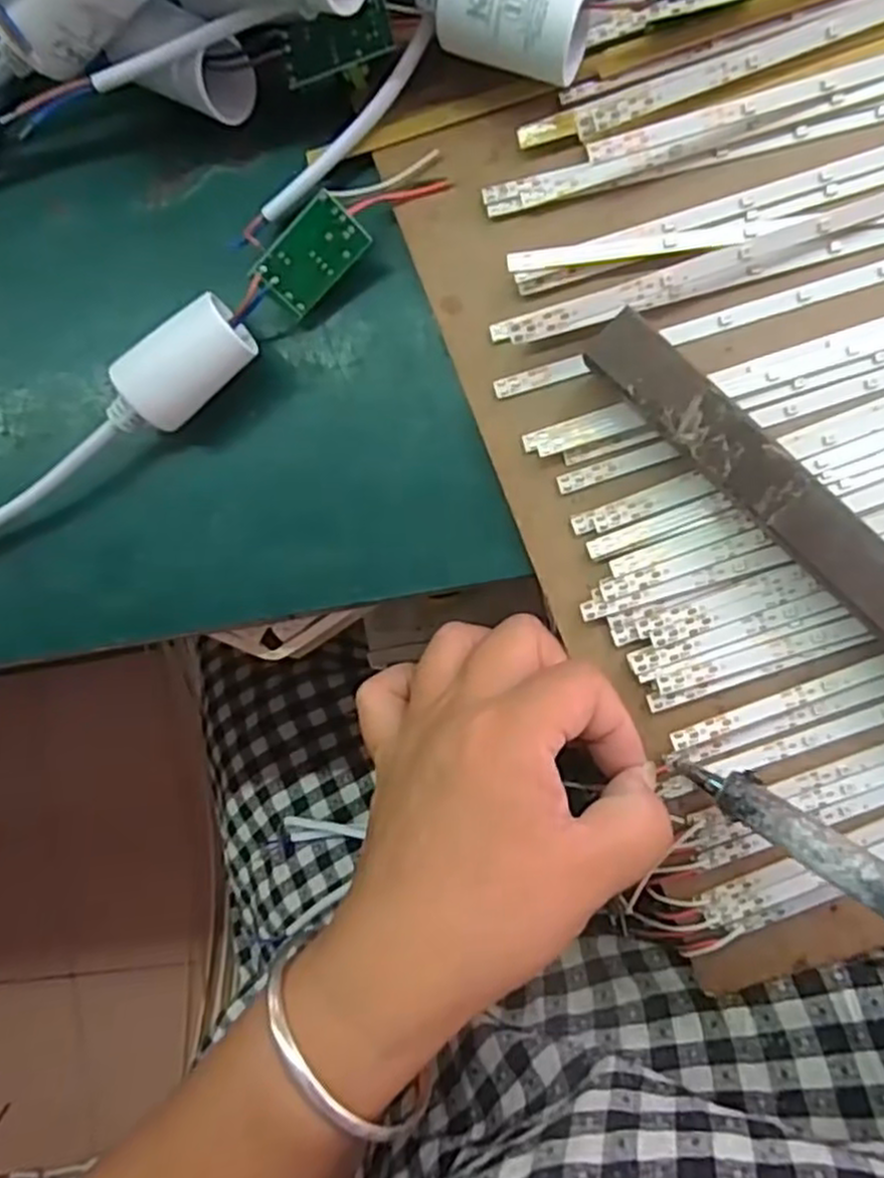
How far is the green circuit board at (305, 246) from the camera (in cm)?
25.2
